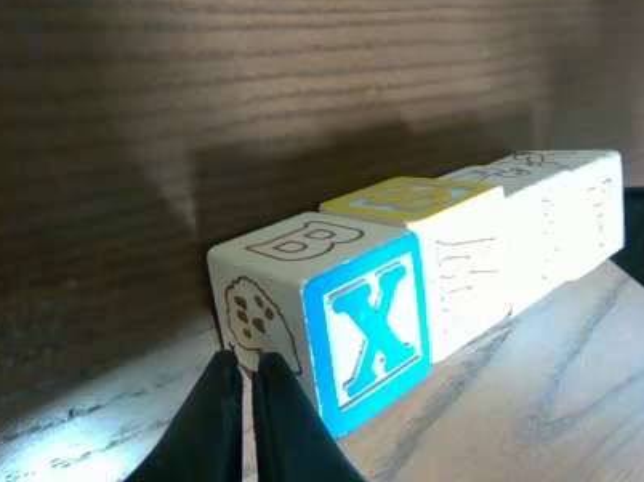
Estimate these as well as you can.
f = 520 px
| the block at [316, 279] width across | 4cm |
